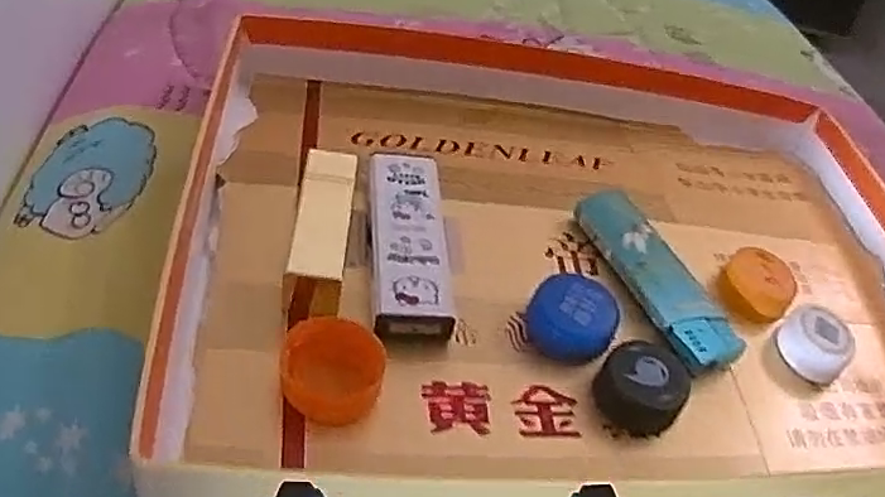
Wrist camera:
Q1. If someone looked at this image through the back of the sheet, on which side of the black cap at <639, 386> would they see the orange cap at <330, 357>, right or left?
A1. right

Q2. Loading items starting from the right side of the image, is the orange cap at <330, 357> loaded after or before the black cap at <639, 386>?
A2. after

